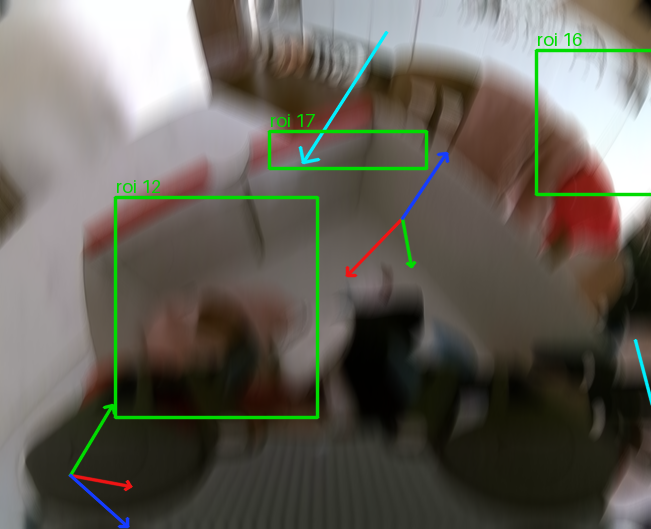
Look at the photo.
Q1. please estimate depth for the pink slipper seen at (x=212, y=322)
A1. 17.8 centimetres.

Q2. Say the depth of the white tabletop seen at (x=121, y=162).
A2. 33.0 centimetres.

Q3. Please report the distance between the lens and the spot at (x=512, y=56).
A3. Around 103.2 centimetres.

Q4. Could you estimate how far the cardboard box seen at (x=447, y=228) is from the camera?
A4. It's 18.9 centimetres away.

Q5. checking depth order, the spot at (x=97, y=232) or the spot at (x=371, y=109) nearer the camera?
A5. The spot at (x=97, y=232), it seems.

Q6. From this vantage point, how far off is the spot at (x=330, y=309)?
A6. 23.1 centimetres.

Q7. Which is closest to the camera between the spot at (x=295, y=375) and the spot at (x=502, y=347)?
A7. It's the spot at (x=295, y=375).

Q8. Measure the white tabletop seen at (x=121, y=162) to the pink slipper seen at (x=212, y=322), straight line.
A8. They're about 31.2 centimetres apart.

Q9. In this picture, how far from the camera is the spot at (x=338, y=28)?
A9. The depth is 168.0 centimetres.

